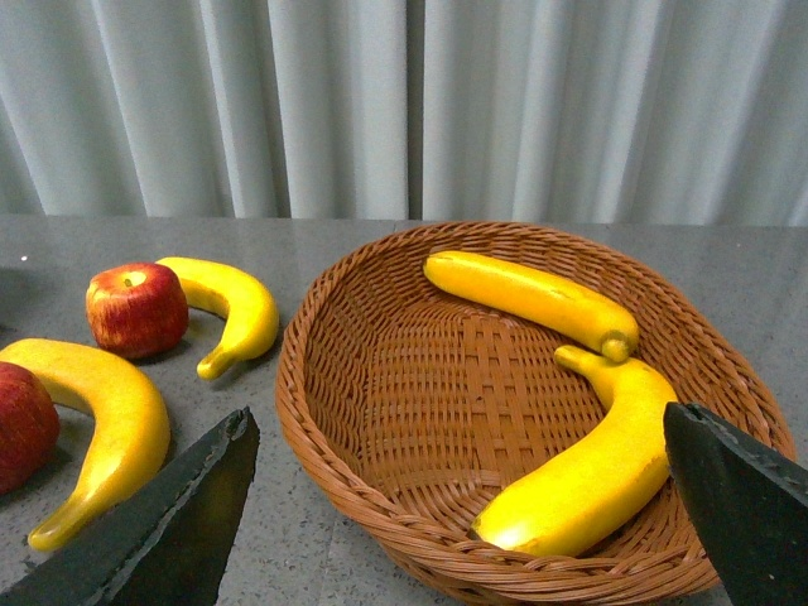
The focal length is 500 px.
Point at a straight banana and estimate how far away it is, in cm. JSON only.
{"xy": [530, 297], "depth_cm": 38.2}
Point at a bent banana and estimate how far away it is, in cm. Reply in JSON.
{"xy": [594, 469], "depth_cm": 22.9}
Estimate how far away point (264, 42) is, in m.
0.58
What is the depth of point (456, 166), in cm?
62.5
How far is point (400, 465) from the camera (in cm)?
27.8
